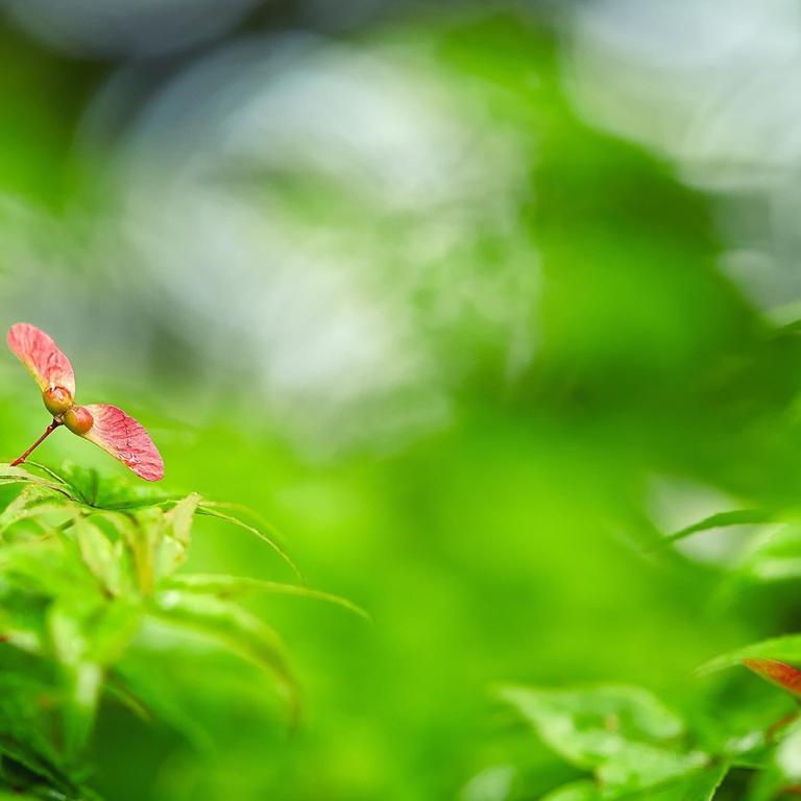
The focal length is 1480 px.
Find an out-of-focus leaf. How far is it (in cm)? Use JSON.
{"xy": [609, 733], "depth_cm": 26.3}
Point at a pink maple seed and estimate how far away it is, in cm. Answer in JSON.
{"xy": [80, 416], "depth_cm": 21.8}
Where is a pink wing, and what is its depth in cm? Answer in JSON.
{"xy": [124, 440], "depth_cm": 21.8}
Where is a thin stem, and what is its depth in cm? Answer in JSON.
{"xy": [38, 442], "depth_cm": 21.3}
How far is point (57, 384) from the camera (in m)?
0.222
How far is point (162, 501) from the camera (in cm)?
21.4
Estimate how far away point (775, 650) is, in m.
0.230
